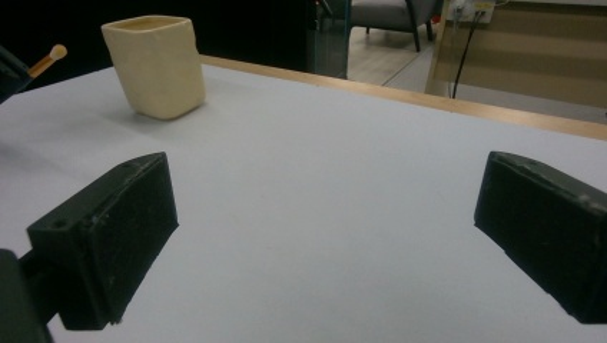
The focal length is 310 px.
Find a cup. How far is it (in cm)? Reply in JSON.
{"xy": [151, 40], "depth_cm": 34.2}
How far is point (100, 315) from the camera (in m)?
0.061
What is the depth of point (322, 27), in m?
1.909
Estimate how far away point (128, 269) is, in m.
0.067
